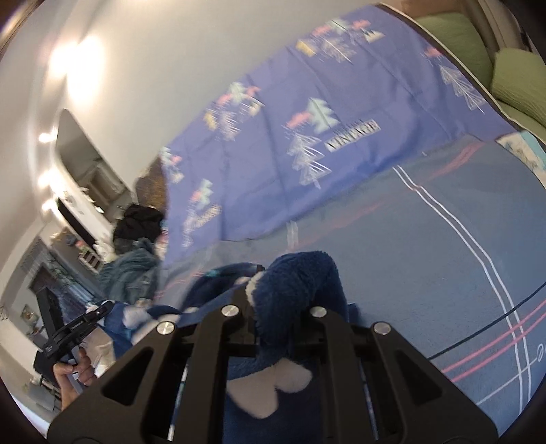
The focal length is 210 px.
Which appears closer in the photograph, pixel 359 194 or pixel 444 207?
pixel 444 207

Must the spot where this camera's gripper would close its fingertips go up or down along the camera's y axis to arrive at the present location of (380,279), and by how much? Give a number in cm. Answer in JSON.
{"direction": "down", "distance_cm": 4.2}

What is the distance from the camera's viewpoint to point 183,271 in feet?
2.190

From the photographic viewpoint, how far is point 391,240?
28.1 centimetres

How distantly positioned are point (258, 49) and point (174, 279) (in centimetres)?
109.3

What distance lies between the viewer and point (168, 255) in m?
0.892

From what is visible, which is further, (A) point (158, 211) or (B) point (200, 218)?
(A) point (158, 211)

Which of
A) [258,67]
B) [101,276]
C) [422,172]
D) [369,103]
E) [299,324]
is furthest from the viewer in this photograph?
[101,276]

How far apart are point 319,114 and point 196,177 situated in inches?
25.95

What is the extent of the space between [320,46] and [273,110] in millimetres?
375

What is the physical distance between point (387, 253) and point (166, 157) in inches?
49.68

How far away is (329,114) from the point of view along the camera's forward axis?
60.2cm

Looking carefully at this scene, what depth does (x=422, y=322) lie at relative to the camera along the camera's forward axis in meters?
0.150

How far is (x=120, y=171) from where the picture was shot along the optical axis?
145.6 centimetres

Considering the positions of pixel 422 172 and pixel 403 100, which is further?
pixel 403 100

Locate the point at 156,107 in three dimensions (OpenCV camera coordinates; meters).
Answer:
(-0.744, -0.702, 1.055)

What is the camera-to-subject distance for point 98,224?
2.249m

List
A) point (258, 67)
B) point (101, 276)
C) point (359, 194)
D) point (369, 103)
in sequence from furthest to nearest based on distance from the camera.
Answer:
point (101, 276), point (258, 67), point (369, 103), point (359, 194)

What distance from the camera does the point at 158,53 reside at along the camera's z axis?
827mm

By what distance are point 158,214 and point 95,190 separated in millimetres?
3194

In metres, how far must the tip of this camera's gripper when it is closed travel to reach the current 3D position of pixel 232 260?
0.458

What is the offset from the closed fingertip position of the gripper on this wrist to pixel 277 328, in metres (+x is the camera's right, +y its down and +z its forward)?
(0.001, 0.011, -0.047)

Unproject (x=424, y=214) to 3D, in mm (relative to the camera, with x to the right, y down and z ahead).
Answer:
(241, -4, 274)

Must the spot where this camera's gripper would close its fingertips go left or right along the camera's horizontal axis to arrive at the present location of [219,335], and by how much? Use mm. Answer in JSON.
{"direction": "left", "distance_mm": 21}

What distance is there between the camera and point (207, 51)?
0.820 meters

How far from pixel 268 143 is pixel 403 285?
24.72 inches

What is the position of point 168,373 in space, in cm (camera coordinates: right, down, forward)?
(-3.6, 5.4, 5.1)
